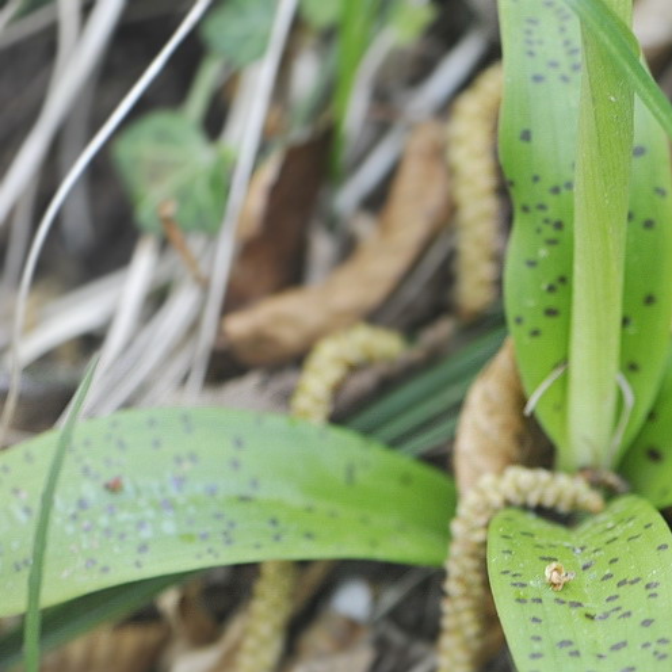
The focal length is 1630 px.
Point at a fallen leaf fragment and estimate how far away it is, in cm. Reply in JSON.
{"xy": [355, 274], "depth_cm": 32.7}
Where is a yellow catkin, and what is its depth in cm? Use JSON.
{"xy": [283, 575], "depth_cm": 28.3}
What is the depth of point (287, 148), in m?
0.333
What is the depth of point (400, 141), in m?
0.349
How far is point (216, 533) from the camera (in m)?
0.251
